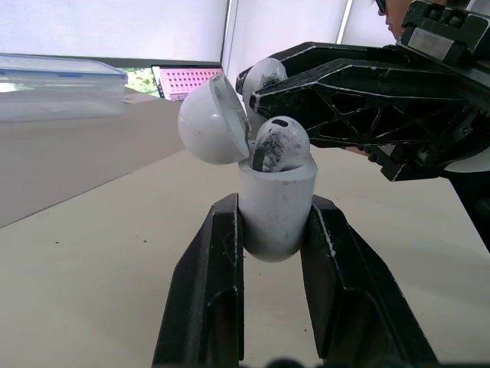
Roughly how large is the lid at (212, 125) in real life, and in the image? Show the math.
True size ≈ 1.9 cm
Edges: (194, 89), (231, 162)
Size in the image = √((231 - 194)² + (162 - 89)²) = 82 px
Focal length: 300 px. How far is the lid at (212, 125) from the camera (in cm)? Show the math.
Distance from the camera = focal length × true size / size in the image = 300 × 1.9 / 82 = 7.0 cm
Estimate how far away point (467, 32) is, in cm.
9.9
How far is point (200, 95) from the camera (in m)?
0.07
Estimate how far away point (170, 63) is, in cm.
101.6
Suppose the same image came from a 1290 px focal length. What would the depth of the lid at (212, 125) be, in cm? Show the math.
Distance from the camera = focal length × true size / size in the image = 1290 × 1.9 / 82 = 29.9 cm
